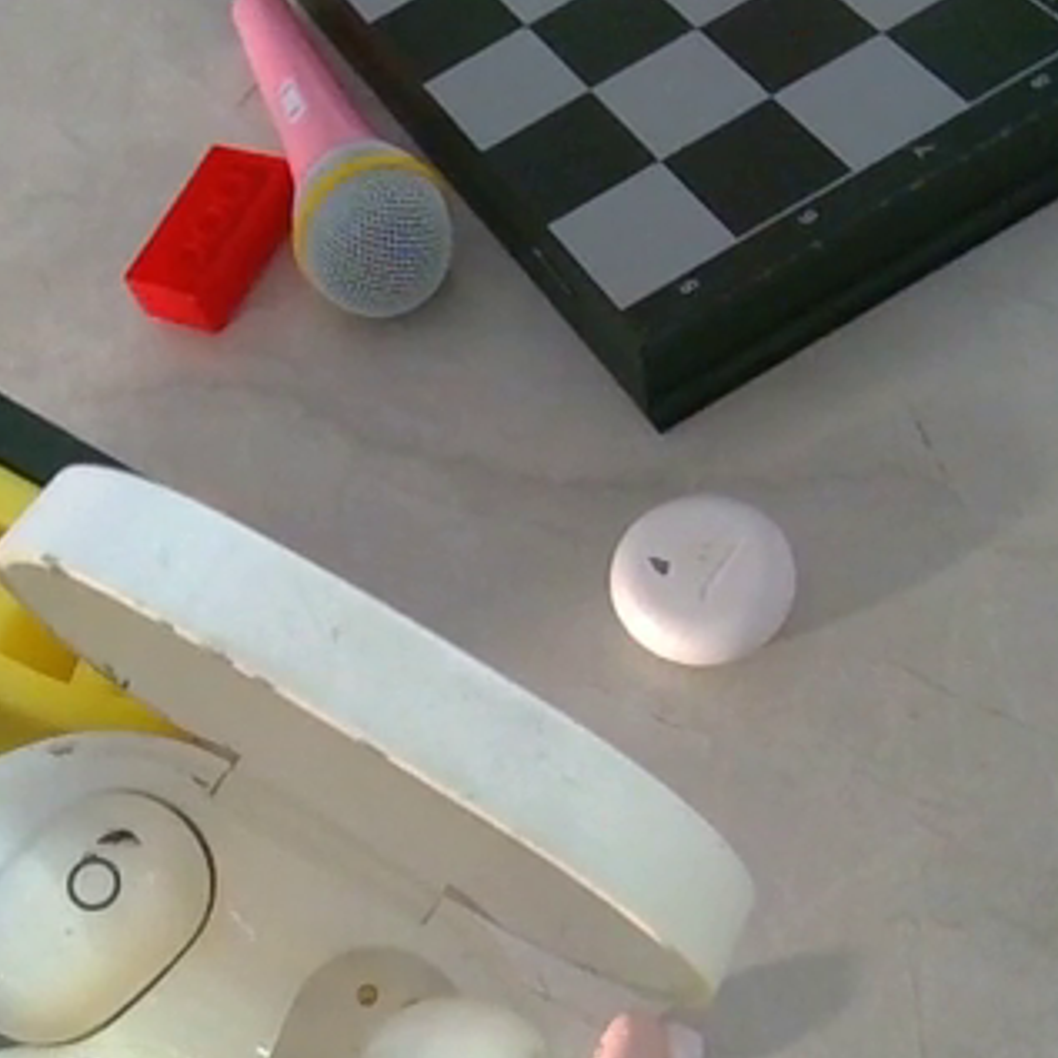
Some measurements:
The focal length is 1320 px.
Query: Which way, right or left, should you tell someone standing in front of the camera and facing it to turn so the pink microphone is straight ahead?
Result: Right
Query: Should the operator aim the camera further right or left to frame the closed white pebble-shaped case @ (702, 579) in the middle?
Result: Right
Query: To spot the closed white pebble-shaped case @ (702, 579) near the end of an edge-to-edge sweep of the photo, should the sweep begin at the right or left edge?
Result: Left
